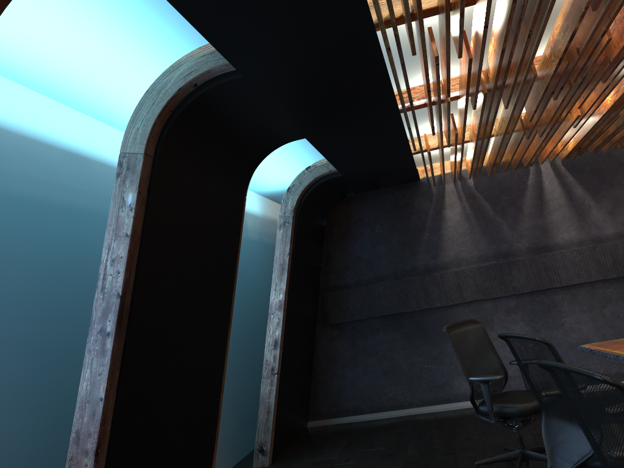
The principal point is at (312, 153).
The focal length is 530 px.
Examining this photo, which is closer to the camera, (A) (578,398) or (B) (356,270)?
(A) (578,398)

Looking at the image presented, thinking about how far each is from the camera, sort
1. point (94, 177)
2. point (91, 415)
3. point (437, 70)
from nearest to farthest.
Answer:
point (91, 415)
point (437, 70)
point (94, 177)

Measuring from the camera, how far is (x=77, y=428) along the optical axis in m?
3.00

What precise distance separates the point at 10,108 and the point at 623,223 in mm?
7129

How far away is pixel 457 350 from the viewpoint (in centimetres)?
463

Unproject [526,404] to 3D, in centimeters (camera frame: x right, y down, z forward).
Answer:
(168, 197, 419)

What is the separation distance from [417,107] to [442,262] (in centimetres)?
348

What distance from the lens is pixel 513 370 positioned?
22.8 ft

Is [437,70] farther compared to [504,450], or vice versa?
[504,450]

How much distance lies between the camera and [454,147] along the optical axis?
5.72 m

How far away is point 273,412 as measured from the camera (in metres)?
5.96

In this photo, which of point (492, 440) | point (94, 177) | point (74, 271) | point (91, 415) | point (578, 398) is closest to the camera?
point (578, 398)

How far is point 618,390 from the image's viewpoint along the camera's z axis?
1721 millimetres

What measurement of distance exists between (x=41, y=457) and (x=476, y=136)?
14.5 ft

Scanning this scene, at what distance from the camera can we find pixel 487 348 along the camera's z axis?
16.1 feet

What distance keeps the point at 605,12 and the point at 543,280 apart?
487 centimetres

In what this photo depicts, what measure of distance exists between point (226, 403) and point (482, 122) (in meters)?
4.32

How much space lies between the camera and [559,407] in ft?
10.2

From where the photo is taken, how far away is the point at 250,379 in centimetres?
709

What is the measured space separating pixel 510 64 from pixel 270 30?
1.75m

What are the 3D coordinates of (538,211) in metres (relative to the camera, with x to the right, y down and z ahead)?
(3.09, 0.78, 7.30)

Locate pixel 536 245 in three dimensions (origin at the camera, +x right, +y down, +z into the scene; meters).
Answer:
(3.03, 1.24, 7.21)
